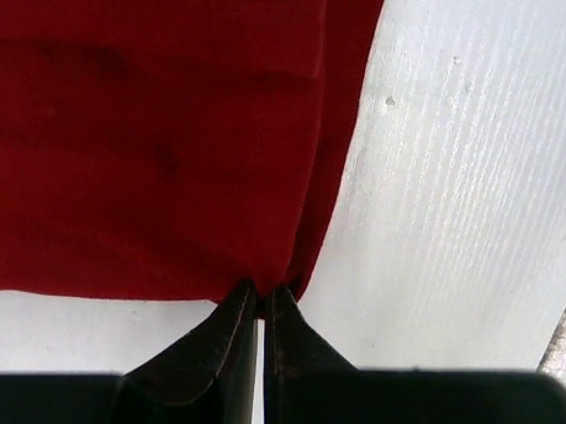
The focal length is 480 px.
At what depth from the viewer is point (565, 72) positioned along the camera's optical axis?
169mm

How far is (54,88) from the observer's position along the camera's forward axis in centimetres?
14.0

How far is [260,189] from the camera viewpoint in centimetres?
15.0

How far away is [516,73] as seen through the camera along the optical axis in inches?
6.54

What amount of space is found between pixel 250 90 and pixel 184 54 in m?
0.022

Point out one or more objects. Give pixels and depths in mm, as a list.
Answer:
- dark red t-shirt [101,120]: 144 mm

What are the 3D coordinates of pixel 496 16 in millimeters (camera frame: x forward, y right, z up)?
(158, 69, 63)

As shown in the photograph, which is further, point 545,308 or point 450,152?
point 545,308

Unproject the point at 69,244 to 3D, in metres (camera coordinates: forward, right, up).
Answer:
(0.154, -0.069, -0.011)

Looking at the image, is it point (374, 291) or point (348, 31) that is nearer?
point (348, 31)

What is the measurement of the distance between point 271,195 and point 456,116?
0.071 m

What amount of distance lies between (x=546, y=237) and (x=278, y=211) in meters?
0.117

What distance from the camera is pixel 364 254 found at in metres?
0.181

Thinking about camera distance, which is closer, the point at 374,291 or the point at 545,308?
the point at 374,291

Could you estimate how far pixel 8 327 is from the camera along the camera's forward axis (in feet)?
0.541

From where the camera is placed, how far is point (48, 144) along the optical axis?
0.472 feet

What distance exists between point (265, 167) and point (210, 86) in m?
0.029

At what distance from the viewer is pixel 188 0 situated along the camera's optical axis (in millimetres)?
137
